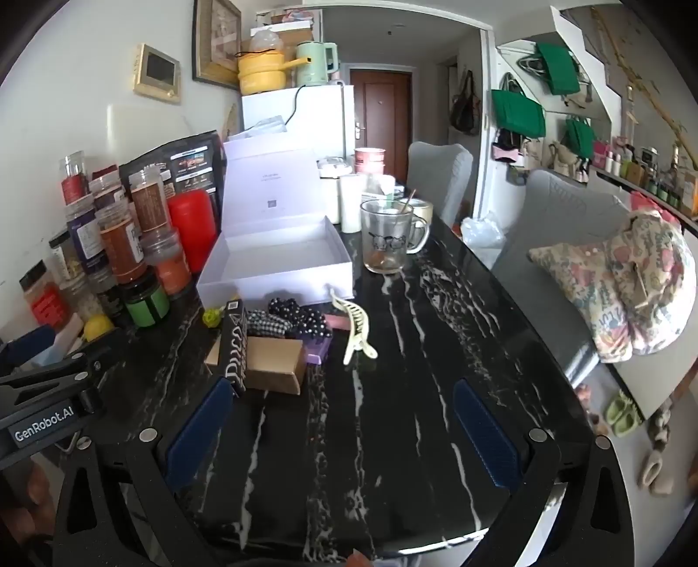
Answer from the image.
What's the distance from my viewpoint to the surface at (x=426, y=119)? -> 2869mm
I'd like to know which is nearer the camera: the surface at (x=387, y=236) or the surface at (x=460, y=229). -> the surface at (x=387, y=236)
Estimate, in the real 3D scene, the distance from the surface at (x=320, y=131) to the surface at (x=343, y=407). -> 1174mm
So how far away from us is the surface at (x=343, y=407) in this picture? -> 250mm
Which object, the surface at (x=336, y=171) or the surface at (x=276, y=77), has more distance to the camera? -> the surface at (x=276, y=77)
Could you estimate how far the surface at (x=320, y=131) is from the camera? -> 1047mm
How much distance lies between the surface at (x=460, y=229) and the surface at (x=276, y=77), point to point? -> 1687mm
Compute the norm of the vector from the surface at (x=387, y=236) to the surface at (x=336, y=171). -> 272mm
